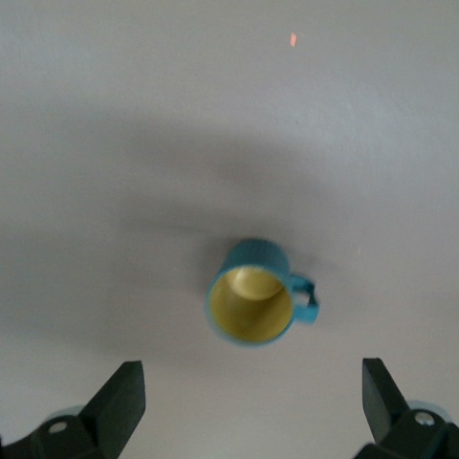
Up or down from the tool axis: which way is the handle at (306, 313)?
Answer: Down.
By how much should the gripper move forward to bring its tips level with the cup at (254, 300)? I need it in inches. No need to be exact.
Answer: 10 in.
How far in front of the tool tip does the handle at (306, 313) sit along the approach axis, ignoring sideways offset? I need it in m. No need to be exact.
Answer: 0.21 m.
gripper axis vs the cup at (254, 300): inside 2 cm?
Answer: No.
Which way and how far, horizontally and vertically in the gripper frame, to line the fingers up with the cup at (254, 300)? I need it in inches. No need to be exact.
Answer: Left 1 in / down 2 in.
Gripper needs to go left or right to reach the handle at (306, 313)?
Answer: Right.
